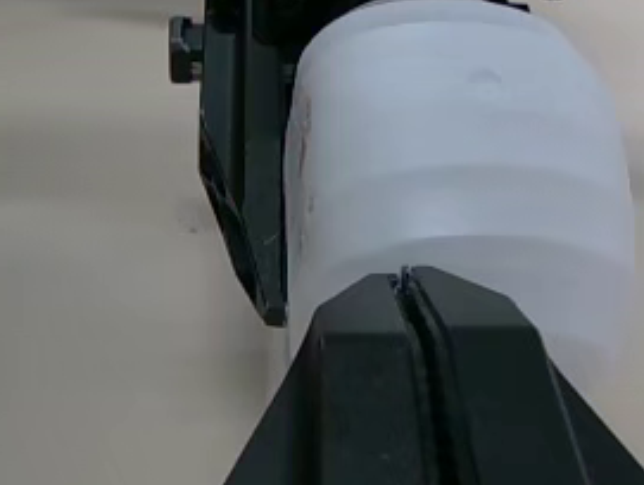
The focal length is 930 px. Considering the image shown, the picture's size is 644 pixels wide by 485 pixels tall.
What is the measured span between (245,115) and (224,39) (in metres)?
0.02

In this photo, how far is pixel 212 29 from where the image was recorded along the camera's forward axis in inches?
7.18

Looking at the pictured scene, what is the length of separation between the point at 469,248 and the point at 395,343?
33mm

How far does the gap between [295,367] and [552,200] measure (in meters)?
0.04

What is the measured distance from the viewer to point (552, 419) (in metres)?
0.07

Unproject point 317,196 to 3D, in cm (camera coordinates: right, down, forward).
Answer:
(-0.1, -0.6, 11.8)

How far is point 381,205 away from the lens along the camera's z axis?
0.11 metres

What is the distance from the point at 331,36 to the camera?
13.2 cm

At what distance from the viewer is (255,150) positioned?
0.543 ft

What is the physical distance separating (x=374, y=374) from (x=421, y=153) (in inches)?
1.86

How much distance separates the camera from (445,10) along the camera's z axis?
127 mm

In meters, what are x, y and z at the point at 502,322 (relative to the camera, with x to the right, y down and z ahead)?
(0.015, 0.007, 0.079)

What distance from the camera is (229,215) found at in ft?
0.55

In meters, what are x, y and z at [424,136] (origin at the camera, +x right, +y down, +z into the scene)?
(0.012, -0.013, 0.113)

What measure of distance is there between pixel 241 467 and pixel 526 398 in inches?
0.84

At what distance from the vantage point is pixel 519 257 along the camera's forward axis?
0.10 m

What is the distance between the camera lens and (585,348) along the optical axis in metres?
0.11
